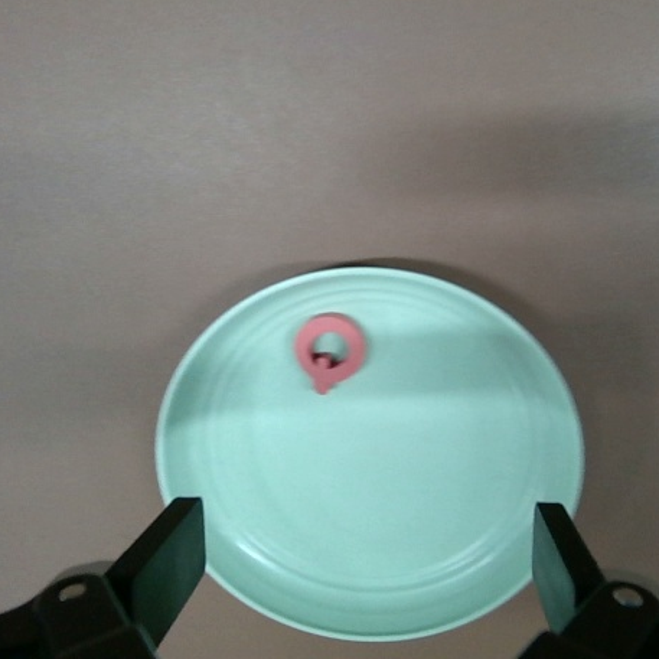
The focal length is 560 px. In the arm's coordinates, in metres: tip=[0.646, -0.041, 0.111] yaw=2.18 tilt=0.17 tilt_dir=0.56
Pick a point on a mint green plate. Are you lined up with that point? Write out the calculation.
Mint green plate: at (369, 503)
Spot straight below the gripper: (385, 388)
Error right in the picture ≈ -0.010 m
Error up in the picture ≈ -0.065 m
Picture right, in the arm's axes = (cos(yaw), sin(yaw)) = (cos(2.18), sin(2.18)) = (-0.572, 0.820)
Picture up, in the arm's axes = (-sin(yaw), cos(yaw)) = (-0.820, -0.572)
Move = error right × picture right + error up × picture up = -0.010 × (-0.572, 0.820) + (-0.065) × (-0.820, -0.572) = (0.059, 0.029) m
Goal = tip + move = (0.646, -0.041) + (0.059, 0.029) = (0.705, -0.012) m
Distance to move = √(0.059² + 0.029²) = 0.066 m
Lined up (within 0.02 m)? 0.066 ≥ 0.02, so no
